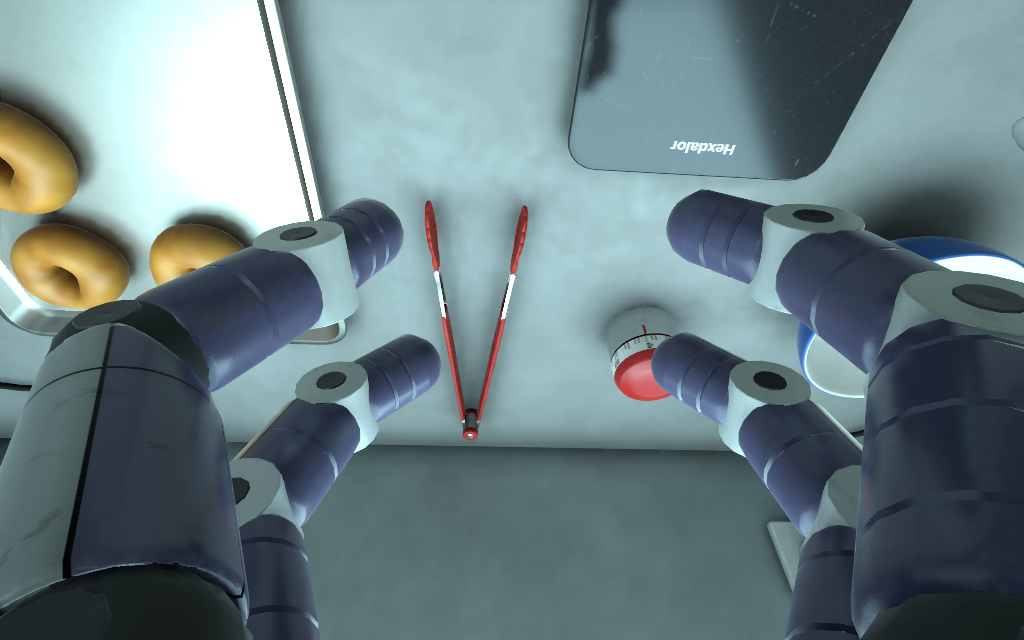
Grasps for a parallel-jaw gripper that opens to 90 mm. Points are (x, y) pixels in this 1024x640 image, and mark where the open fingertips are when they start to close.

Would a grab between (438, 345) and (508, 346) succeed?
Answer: Yes

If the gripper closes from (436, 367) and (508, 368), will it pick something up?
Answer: Yes

